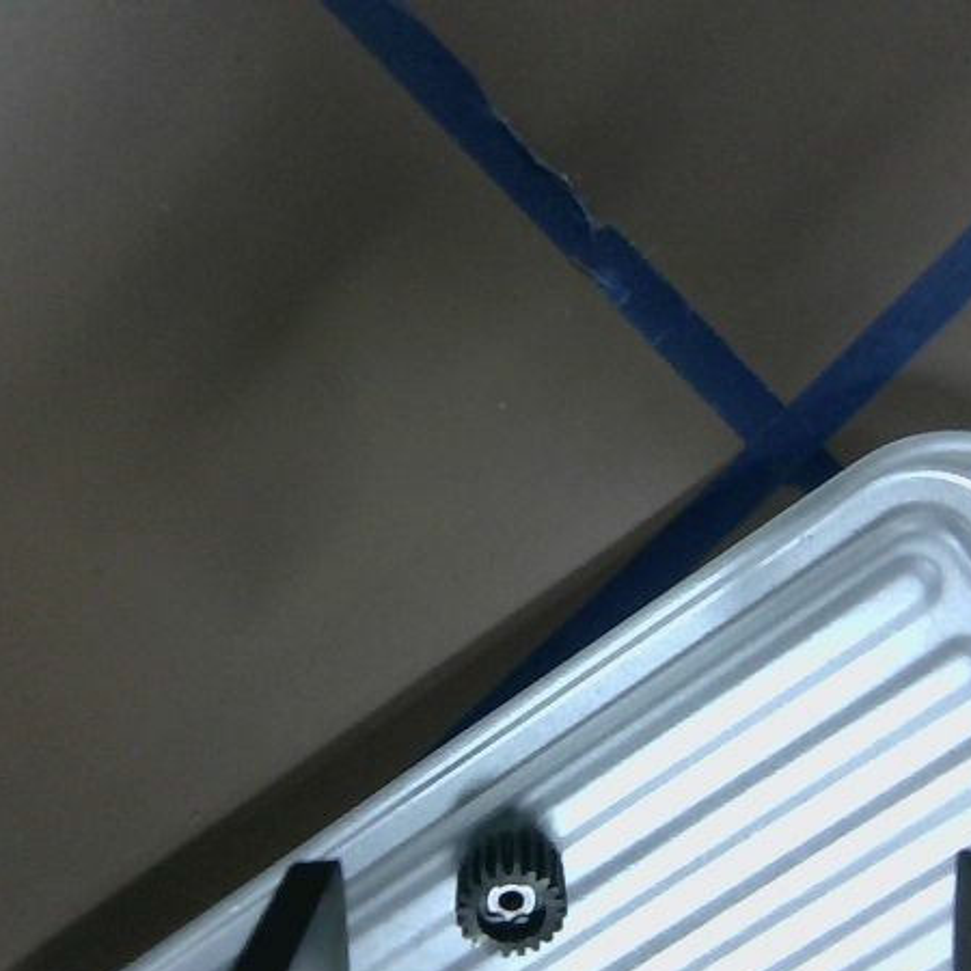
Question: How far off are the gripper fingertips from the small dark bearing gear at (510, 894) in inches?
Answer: Around 1.9 inches.

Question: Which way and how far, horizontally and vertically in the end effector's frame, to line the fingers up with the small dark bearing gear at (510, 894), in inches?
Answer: Left 0.9 inches / down 0.8 inches.

